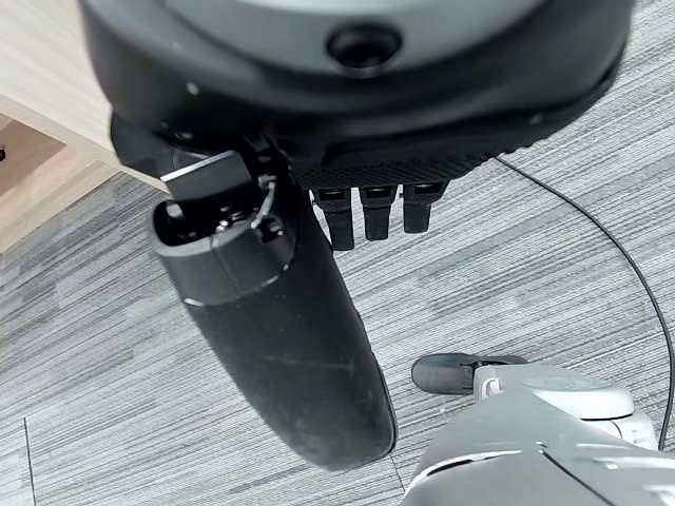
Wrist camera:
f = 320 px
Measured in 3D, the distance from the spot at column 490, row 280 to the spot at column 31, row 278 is 131.1 cm.
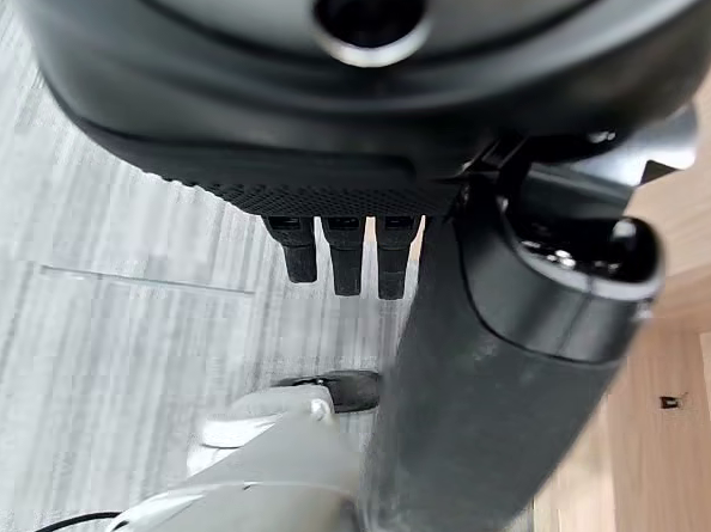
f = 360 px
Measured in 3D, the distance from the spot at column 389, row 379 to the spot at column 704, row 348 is 84.5 cm.
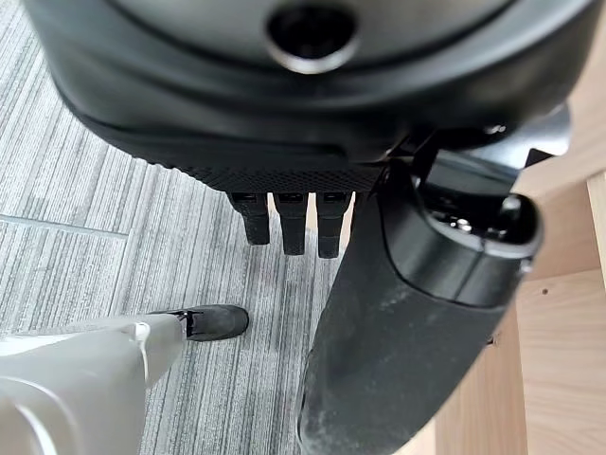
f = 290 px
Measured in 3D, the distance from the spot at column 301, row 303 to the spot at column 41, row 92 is 67.4 cm.
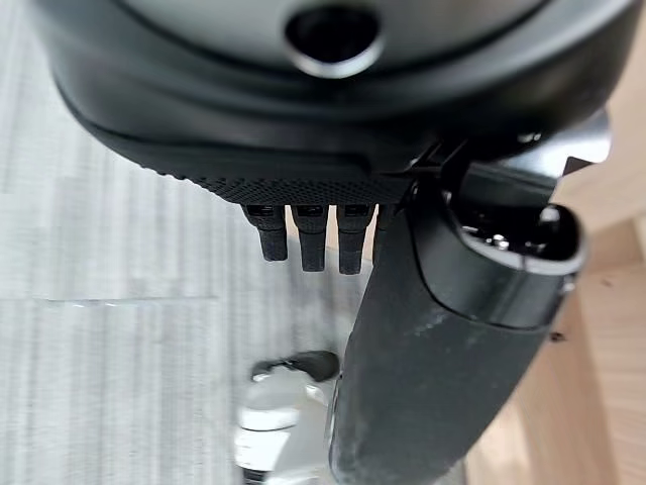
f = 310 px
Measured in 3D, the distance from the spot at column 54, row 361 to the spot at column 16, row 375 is 6.3 cm.
